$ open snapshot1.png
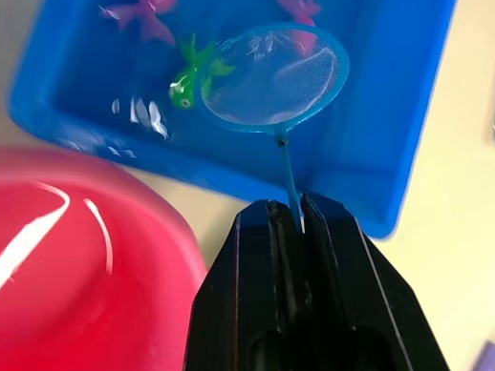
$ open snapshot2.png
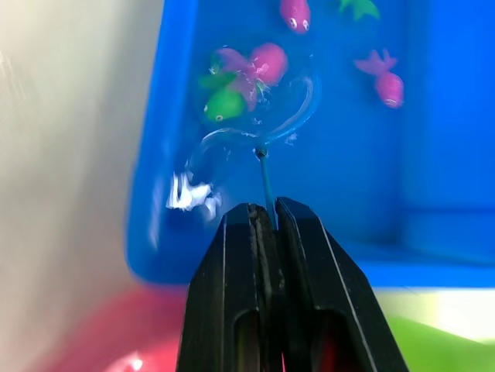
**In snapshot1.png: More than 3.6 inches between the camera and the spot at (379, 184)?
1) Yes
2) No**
1) Yes

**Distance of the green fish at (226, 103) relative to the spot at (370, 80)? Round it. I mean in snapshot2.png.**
4 inches

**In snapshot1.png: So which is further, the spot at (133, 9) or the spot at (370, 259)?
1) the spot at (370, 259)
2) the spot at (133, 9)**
2) the spot at (133, 9)

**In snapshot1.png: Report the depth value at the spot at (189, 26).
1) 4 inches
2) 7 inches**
2) 7 inches

